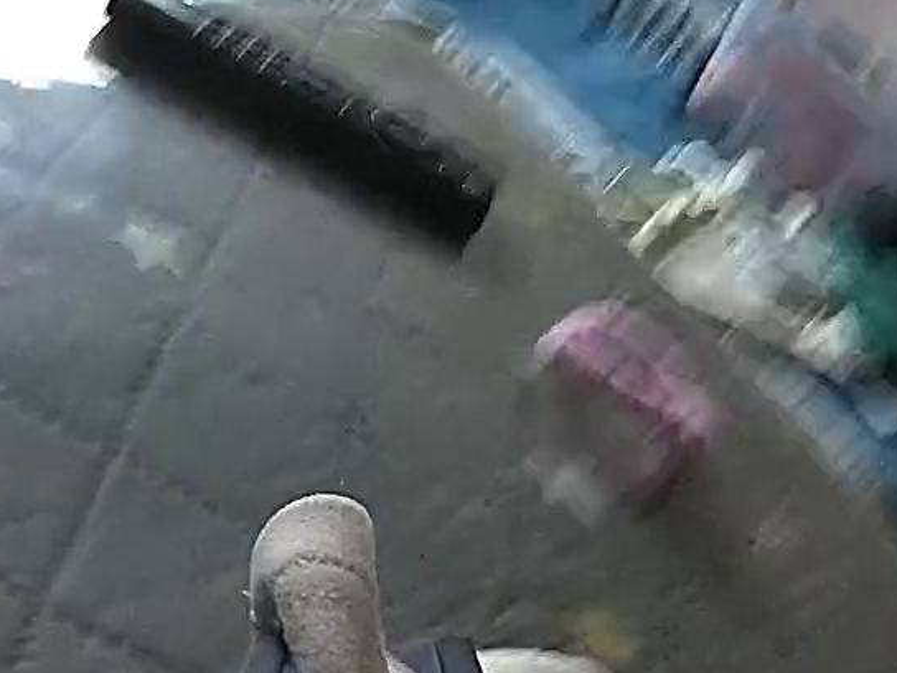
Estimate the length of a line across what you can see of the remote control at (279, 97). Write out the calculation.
Actual size ≈ 16.3 cm
Edge pixels: (109, 5), (487, 209)
Size in pixels = √((487 − 109)² + (209 − 5)²) = 430 px
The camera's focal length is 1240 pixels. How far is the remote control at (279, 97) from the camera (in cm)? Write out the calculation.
Distance from the camera = focal length × actual size / size in pixels = 1240 × 16.3 / 430 = 47.0 cm
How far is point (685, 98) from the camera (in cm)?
194.7
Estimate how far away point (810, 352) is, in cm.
140.6
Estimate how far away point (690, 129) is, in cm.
184.3
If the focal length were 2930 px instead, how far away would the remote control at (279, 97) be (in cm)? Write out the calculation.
Distance from the camera = focal length × actual size / size in pixels = 2930 × 16.3 / 430 = 111.1 cm
